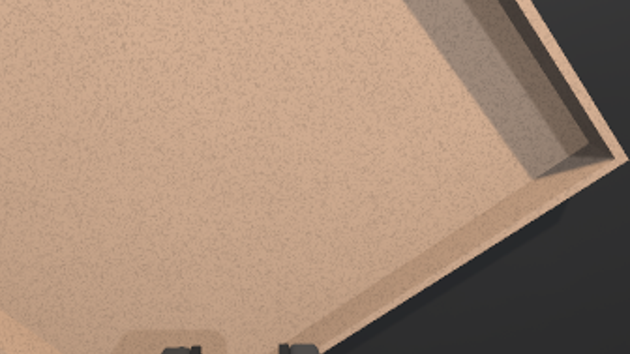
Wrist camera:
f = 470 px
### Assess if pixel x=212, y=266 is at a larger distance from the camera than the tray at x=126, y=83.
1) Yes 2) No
1

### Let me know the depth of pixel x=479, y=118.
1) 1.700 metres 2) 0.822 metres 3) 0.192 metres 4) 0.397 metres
3

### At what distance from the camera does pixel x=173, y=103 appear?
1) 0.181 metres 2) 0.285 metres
1

